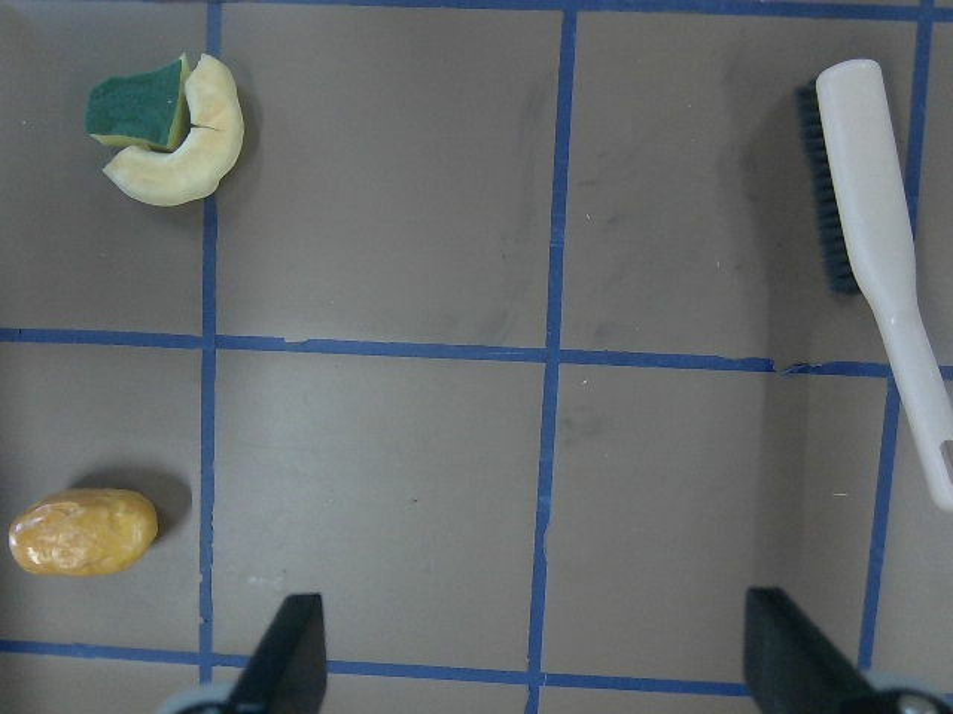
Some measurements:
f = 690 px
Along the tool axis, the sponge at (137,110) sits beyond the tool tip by 310 mm.
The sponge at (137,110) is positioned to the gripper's left.
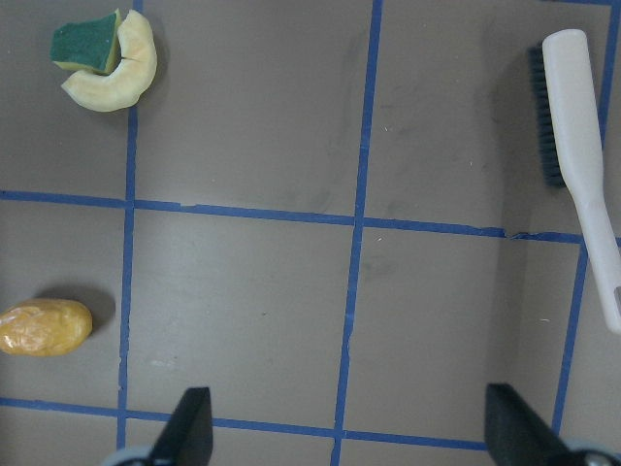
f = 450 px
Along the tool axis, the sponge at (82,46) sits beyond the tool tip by 297 mm.
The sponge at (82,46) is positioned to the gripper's left.
